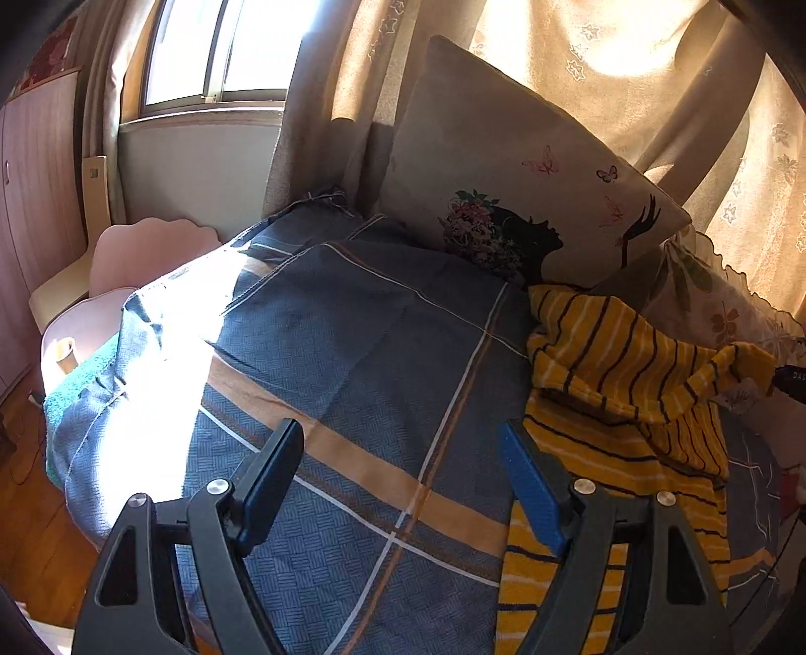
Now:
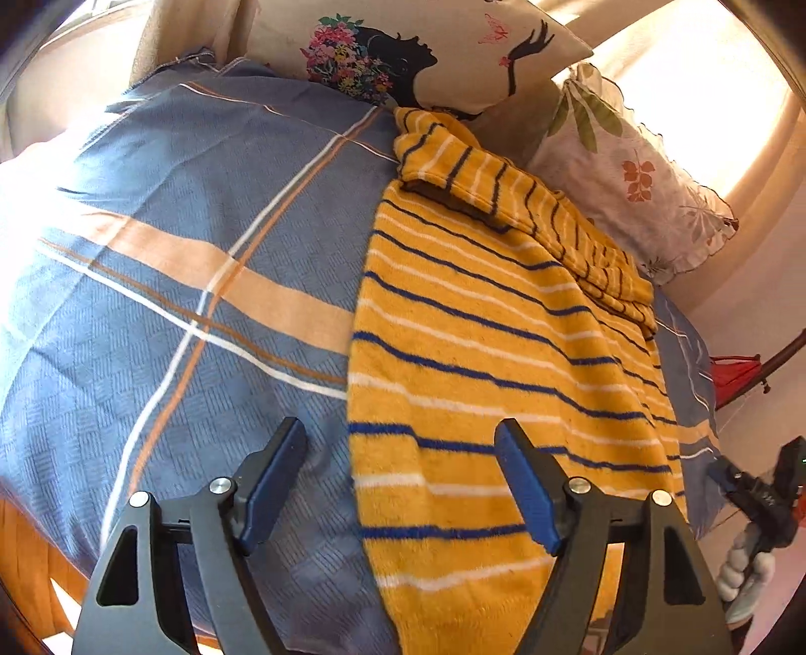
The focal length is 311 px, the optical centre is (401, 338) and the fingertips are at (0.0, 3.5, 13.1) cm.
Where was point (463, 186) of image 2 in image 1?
[581, 385]
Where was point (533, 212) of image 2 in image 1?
[637, 398]
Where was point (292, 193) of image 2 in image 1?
[457, 409]
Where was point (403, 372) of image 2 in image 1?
[535, 569]
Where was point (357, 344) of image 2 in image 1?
[510, 555]
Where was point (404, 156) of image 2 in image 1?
[534, 354]
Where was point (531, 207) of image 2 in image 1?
[635, 393]
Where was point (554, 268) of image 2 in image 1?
[650, 462]
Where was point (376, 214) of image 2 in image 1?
[522, 432]
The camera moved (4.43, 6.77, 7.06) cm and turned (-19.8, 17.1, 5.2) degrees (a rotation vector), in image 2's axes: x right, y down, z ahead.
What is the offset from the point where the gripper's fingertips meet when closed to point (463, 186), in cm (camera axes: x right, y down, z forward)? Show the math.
In image 1: (581, 385)
Lens distortion: too large to triangulate
Estimated depth ≈ 22.9 cm
Right of the camera ≈ 5.1 cm
Down from the camera ≈ -12.5 cm
Offset = (right, down, depth) - fingertips = (5.1, -12.5, 22.9) - (0.0, 3.5, 13.1) = (5.1, -16.0, 9.8) cm
Between the fingers? no
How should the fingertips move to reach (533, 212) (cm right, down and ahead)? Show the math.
In image 1: (637, 398)
Lens distortion: too large to triangulate
Estimated depth ≈ 27.9 cm
Right of the camera ≈ 13.6 cm
Down from the camera ≈ -12.9 cm
Offset = (right, down, depth) - fingertips = (13.6, -12.9, 27.9) - (0.0, 3.5, 13.1) = (13.6, -16.4, 14.8) cm
Between the fingers? no
